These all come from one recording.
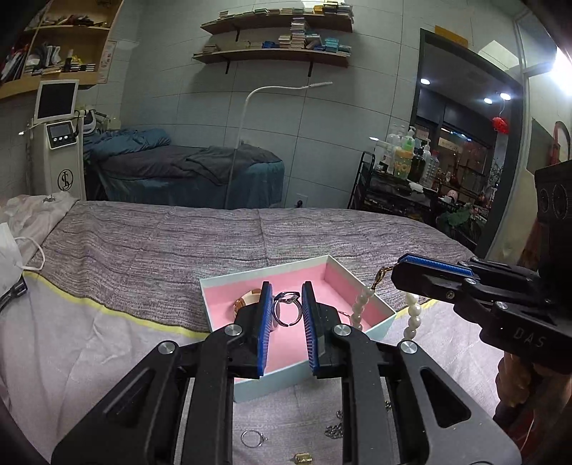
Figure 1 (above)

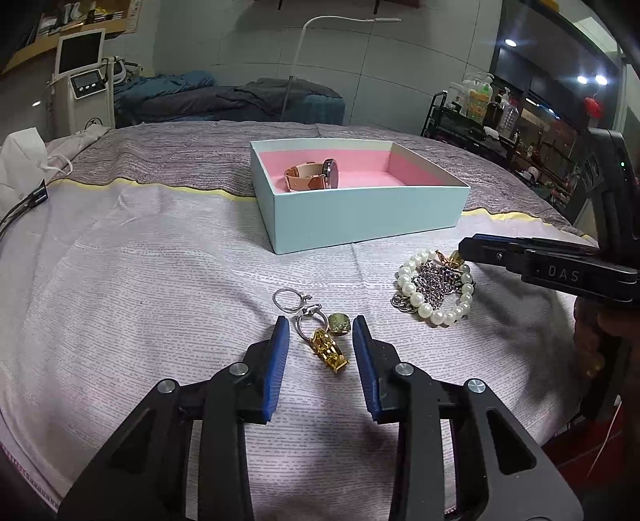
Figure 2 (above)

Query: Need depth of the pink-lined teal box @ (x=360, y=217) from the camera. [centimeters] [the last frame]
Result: 18.3 cm.
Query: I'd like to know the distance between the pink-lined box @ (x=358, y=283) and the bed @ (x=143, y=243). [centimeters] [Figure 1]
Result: 38.6 cm.
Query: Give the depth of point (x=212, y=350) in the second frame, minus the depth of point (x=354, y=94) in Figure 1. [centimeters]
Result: -109.5 cm.
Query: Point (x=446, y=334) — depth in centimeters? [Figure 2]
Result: 13.9 cm.
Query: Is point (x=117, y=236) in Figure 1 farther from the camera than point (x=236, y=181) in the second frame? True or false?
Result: True.
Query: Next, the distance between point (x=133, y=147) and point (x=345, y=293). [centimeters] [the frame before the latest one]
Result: 169.4 cm.
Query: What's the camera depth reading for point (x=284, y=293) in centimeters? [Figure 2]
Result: 15.1 cm.
